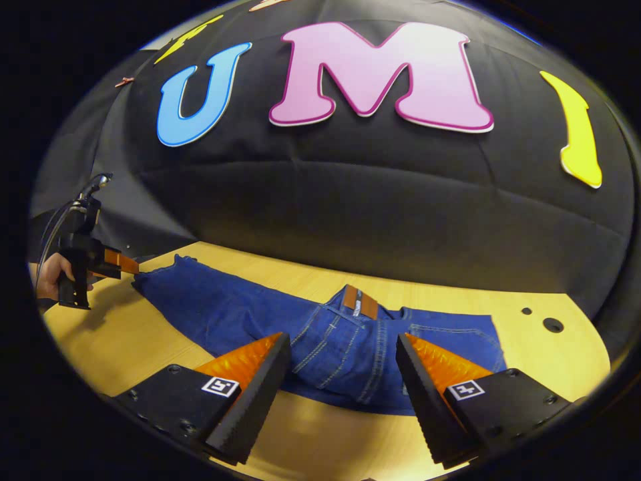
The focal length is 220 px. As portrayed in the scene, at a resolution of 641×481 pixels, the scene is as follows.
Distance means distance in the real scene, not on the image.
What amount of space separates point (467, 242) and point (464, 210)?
0.070 m

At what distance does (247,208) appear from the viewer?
47.9 cm

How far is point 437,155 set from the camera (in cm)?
27.9

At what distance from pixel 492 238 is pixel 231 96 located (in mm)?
624

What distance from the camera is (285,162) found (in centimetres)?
38.2

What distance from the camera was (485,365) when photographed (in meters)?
0.155

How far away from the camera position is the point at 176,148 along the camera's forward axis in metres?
0.454

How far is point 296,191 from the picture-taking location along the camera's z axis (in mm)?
408

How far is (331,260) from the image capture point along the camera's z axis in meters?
0.473

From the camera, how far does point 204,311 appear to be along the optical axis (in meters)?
0.295

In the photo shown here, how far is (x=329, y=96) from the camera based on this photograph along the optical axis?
285mm

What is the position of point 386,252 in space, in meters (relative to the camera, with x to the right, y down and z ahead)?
(0.130, 0.026, 0.406)

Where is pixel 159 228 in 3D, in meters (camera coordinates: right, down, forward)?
(-0.617, -0.055, 0.651)

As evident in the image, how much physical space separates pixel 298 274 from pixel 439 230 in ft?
1.004

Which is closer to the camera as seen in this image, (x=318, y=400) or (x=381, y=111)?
(x=318, y=400)

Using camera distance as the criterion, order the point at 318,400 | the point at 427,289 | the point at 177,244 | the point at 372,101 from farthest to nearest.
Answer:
1. the point at 177,244
2. the point at 427,289
3. the point at 372,101
4. the point at 318,400

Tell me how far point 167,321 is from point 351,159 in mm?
446

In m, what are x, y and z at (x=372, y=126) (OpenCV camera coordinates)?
(0.078, -0.209, 0.294)

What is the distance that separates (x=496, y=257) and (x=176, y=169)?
2.740ft

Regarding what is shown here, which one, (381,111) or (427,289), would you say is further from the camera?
(427,289)

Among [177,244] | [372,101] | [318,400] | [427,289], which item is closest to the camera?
[318,400]

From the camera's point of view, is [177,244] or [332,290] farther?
[177,244]
